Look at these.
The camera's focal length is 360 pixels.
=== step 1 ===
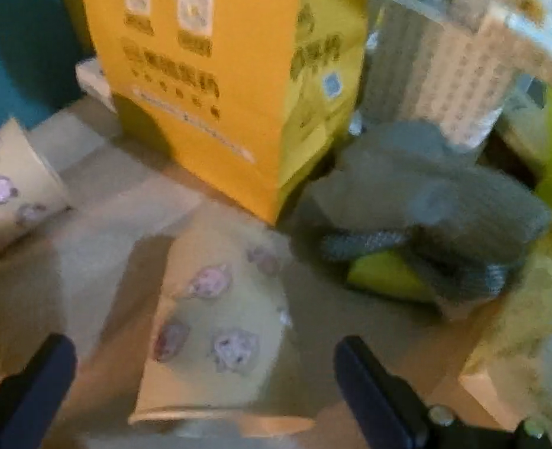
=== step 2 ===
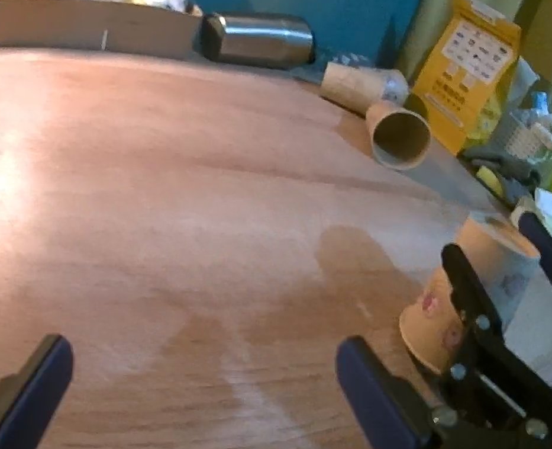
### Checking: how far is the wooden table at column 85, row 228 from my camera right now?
179 mm.

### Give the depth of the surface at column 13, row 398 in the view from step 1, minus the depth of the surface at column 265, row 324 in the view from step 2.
-120 mm.

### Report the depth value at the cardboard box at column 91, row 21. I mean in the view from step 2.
333 mm.

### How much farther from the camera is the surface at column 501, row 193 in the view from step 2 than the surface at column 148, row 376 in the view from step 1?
389 mm.

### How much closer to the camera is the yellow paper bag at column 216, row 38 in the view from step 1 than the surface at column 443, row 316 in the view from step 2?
47 mm.

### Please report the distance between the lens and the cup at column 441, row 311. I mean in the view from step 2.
188 mm.

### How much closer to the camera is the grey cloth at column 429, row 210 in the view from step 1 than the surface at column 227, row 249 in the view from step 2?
49 mm.

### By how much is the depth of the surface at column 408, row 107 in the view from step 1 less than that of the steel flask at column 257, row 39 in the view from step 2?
223 mm.

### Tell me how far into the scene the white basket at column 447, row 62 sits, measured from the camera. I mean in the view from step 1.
189 mm.

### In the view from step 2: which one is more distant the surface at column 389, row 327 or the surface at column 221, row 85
The surface at column 221, row 85.

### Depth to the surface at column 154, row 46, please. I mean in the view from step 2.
393 mm.

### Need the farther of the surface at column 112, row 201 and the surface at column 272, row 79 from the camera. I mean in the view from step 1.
The surface at column 112, row 201.

